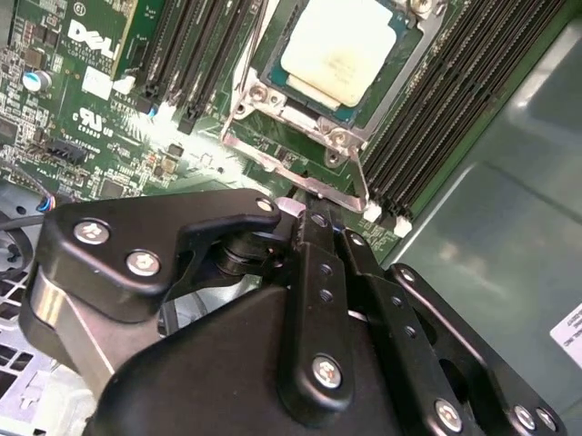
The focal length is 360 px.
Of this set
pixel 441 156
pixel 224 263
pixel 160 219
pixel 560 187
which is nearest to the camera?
pixel 160 219

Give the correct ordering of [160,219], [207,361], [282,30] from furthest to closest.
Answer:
[282,30], [160,219], [207,361]

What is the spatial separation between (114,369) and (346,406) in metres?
0.040

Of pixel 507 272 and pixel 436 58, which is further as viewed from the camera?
pixel 436 58

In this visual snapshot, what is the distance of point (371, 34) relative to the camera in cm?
16.4

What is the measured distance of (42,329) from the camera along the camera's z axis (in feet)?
0.254

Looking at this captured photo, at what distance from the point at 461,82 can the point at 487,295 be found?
105 millimetres

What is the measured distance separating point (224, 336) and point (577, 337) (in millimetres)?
113

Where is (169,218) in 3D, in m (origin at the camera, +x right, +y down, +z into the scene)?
(-0.029, 0.001, 0.088)

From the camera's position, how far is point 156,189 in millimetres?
204

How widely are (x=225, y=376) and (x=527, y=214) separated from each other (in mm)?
143

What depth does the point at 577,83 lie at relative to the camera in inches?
6.16

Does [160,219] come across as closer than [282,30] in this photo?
Yes

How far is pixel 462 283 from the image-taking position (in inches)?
6.50

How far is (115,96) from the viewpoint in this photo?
181 millimetres

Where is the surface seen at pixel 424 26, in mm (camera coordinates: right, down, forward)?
(63, -89, 168)

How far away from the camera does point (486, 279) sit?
0.153 metres

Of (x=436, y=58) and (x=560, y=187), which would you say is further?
(x=436, y=58)

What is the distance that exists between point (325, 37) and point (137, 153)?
0.114m

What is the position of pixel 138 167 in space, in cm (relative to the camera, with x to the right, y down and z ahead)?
(-8.3, -2.6, 19.8)

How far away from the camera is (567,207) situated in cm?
13.4

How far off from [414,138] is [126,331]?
0.168m

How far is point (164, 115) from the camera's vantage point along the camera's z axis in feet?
0.550
